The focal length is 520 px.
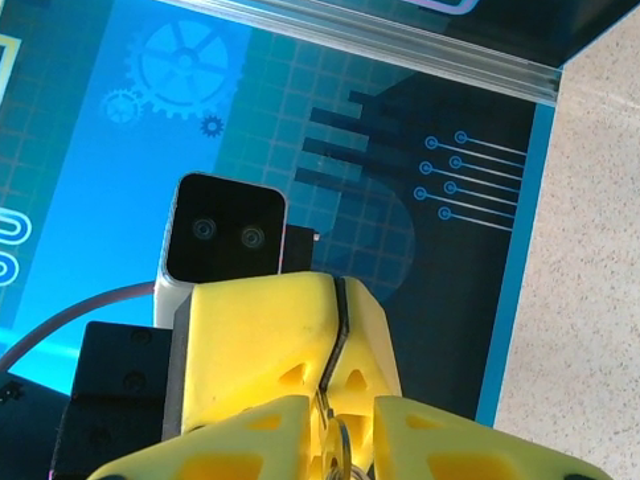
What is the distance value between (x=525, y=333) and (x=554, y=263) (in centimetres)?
8.7

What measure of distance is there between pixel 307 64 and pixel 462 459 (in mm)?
695

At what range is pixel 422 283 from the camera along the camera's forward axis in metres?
0.695

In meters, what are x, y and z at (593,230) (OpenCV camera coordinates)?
(0.265, -0.009, 0.492)

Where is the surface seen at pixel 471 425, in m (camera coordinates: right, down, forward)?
(0.023, 0.028, 0.077)

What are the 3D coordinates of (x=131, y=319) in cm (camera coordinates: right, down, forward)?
(-24.0, 10.1, 66.9)

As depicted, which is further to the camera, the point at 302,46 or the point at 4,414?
the point at 302,46

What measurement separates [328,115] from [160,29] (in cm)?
25.7

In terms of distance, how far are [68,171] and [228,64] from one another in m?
0.254

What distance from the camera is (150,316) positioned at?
26.38 inches

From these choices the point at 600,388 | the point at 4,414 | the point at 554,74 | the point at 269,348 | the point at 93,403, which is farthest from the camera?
the point at 554,74

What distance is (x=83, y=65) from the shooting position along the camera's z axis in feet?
2.268

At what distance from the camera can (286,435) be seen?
0.246 ft

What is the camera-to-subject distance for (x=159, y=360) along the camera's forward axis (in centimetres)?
16.1

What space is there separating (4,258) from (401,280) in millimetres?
511

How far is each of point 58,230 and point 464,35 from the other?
58.9 cm

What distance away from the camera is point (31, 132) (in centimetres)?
67.9

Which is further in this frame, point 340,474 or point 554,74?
point 554,74

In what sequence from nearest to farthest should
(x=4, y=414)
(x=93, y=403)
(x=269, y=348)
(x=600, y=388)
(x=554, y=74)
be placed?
(x=269, y=348), (x=93, y=403), (x=4, y=414), (x=600, y=388), (x=554, y=74)

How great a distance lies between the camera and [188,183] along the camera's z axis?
0.189 meters

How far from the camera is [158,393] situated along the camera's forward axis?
0.512 ft

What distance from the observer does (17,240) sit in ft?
2.184

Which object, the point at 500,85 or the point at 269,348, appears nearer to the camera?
the point at 269,348
